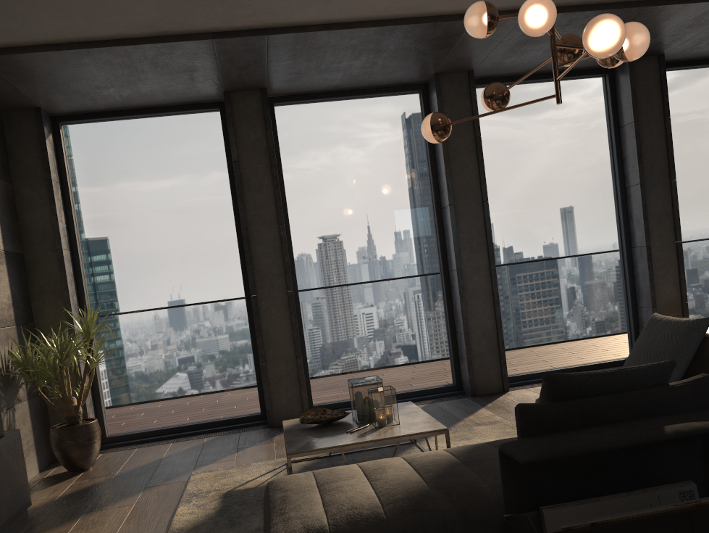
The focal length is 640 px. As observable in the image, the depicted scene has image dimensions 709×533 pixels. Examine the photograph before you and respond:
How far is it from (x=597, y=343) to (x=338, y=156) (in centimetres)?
320

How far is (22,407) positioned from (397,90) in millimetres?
4296

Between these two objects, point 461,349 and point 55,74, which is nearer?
point 55,74

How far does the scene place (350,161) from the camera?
6191 mm

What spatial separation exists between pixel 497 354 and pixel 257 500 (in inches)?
123

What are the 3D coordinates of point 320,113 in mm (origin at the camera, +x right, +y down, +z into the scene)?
(-321, -1430, 6168)

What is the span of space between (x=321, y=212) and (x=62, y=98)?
2.38m

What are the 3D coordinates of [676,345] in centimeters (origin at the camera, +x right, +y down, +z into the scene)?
(180, 44, 357)

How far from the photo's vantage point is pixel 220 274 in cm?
597

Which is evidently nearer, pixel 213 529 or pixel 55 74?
pixel 213 529

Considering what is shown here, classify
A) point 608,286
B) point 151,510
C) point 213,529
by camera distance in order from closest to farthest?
1. point 213,529
2. point 151,510
3. point 608,286

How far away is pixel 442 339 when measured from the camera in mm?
6245

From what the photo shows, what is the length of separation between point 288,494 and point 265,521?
0.51 ft

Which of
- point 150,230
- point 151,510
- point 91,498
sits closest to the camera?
point 151,510

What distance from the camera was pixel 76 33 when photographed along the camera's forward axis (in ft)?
14.3

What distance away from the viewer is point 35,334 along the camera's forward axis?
5.45 metres

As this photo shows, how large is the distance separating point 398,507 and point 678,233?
16.8 feet

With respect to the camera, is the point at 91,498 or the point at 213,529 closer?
the point at 213,529

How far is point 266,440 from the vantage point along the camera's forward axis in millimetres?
5207

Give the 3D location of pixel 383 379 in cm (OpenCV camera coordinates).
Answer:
(28, 110, 615)

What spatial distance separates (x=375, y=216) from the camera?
6.20m

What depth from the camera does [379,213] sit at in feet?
20.4

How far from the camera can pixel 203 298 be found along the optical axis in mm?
5937
